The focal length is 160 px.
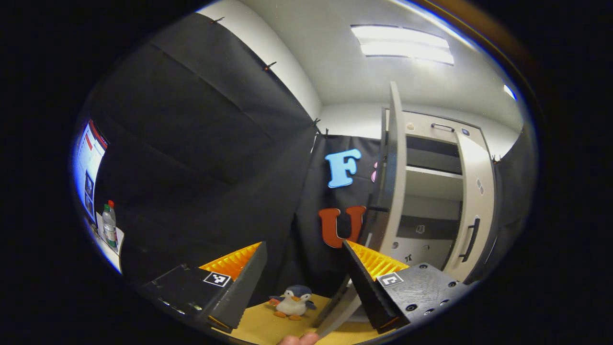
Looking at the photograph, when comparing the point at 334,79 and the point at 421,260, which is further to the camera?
the point at 334,79

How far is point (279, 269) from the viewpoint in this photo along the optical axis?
0.923 m

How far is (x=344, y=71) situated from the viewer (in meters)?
1.601

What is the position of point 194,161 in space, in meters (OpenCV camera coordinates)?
(-0.464, -0.064, 0.494)

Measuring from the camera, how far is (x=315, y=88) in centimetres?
211.9

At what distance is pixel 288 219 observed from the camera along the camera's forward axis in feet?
3.591

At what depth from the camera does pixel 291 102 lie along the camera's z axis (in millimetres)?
1018

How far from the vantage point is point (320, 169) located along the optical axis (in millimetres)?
1274

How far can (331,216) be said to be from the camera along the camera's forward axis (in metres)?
1.064

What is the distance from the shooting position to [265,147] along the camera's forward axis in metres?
0.880

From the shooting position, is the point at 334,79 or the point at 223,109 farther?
the point at 334,79

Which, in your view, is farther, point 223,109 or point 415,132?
point 223,109

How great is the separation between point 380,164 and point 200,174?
2.212 feet

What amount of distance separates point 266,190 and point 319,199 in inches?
16.53

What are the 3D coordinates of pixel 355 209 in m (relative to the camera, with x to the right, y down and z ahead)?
(0.319, 0.274, 1.039)

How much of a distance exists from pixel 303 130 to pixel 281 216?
0.801 meters

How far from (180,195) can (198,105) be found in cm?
41.3
